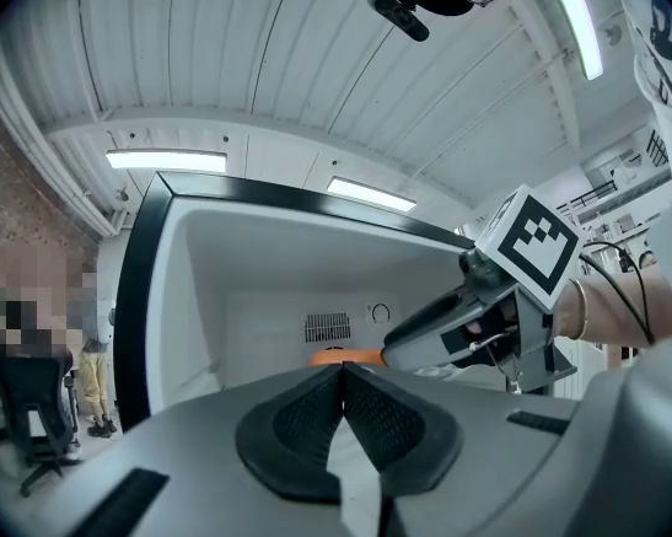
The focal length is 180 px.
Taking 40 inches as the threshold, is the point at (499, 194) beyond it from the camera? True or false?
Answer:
True.
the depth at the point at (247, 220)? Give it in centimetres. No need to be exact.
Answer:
11 centimetres.
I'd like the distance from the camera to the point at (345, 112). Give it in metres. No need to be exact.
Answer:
1.38 metres.
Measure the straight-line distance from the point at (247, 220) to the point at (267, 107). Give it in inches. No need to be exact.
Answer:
73 inches.
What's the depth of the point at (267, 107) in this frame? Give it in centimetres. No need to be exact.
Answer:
125 centimetres.
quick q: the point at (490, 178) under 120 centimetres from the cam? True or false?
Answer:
False.
